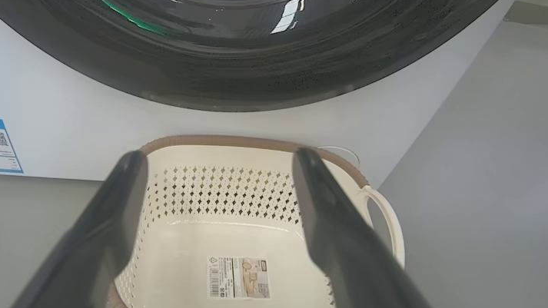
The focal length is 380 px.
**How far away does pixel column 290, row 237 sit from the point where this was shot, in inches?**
22.5

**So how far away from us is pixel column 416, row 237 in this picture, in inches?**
25.3

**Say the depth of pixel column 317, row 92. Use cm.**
37.7

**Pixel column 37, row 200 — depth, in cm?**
50.7

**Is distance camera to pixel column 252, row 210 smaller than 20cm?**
no

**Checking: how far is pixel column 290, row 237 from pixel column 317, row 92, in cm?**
26.8

